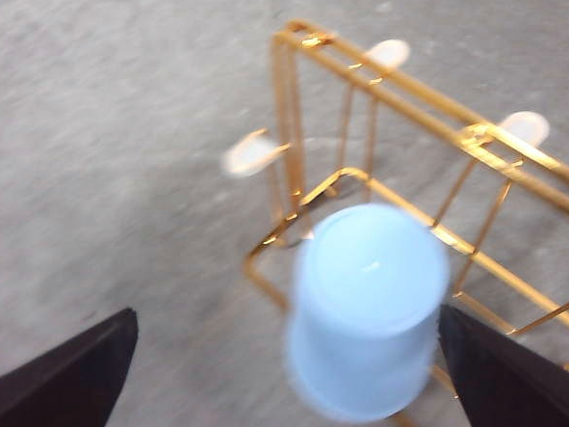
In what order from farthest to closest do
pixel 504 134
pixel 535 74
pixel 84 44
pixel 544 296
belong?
pixel 84 44 > pixel 535 74 > pixel 544 296 > pixel 504 134

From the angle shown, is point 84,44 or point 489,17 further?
point 84,44

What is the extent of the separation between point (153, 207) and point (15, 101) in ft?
0.755

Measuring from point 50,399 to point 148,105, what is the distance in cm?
40.0

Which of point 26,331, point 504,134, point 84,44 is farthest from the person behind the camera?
point 84,44

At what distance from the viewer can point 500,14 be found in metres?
0.455

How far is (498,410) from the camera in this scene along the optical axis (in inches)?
3.65

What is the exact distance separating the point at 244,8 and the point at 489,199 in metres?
0.354

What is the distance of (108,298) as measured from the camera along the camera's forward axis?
1.110 ft

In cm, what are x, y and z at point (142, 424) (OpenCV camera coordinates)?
(-9.4, 13.9, 28.7)

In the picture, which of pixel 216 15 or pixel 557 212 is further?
pixel 216 15

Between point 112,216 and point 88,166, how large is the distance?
0.067 meters

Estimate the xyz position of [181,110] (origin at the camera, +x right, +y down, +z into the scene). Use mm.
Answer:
(-103, -103, 437)

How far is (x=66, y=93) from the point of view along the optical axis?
0.470 metres

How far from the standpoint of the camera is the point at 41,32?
0.535 meters

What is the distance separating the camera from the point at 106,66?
48.6 cm

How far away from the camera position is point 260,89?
0.441 m

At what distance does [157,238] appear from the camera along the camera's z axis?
36.2 centimetres

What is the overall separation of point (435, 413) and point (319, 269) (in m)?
0.162

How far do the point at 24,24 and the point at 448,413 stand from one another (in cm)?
62.4

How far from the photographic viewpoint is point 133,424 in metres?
0.288

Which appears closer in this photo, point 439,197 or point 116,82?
point 439,197

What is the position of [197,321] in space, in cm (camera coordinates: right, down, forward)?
(-6.4, 8.0, 32.0)
